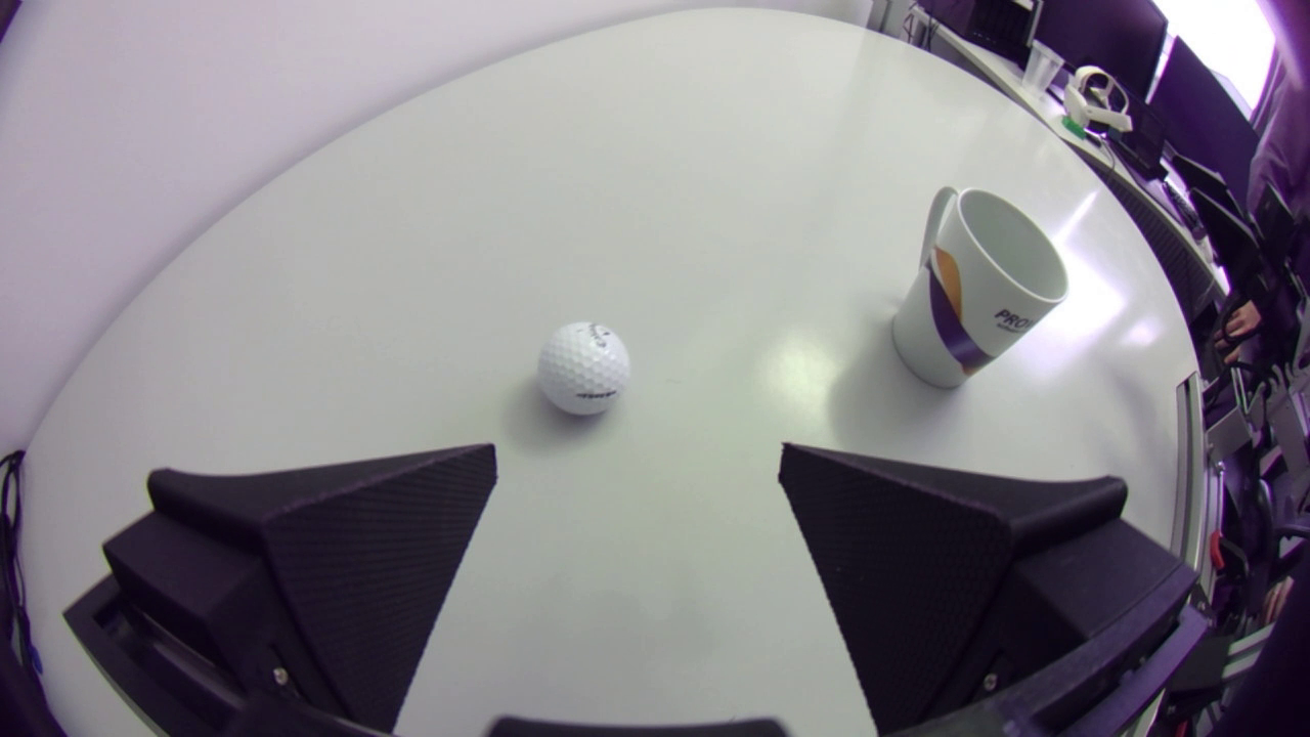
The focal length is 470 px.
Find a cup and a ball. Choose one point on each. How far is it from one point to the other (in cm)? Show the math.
Cup: pixel (977, 291), depth ≈ 18.0 cm
Ball: pixel (583, 370), depth ≈ 19.9 cm
Gap across the image ≈ 19.2 cm
Depth gap = 19.9 - 18.0 = 1.9 cm
Total distance = sqrt(gap across the image^2 + depth gap^2) = sqrt(19.2^2 + 1.9^2) = 19.3 cm
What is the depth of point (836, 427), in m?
0.228
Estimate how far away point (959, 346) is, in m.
0.206
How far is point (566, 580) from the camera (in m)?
0.183
